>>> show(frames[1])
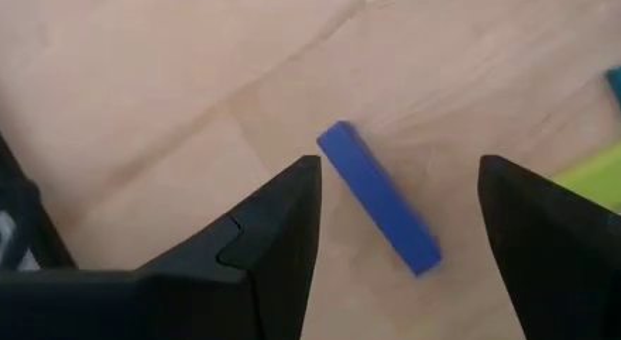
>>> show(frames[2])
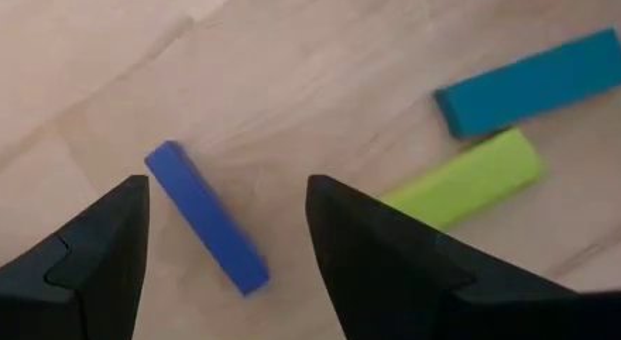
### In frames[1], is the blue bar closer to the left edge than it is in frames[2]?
no

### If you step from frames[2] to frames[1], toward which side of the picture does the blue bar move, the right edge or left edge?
right edge

